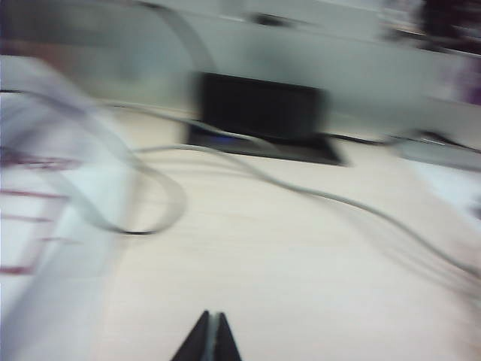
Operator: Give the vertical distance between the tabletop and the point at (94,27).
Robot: ~12.1 centimetres
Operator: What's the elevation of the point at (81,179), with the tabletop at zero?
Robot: ~2.8 centimetres
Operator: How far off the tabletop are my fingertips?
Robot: ~14.7 centimetres
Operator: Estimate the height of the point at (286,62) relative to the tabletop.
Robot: ~10.8 centimetres
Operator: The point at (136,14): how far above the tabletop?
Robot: ~15.0 centimetres
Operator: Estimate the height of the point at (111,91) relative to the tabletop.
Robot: ~1.8 centimetres
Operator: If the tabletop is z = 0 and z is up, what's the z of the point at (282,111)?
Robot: ~3.5 centimetres
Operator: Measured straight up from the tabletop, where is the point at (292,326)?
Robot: ~0.0 centimetres
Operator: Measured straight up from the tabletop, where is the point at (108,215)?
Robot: ~1.5 centimetres
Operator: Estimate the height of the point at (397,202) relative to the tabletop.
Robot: ~0.0 centimetres
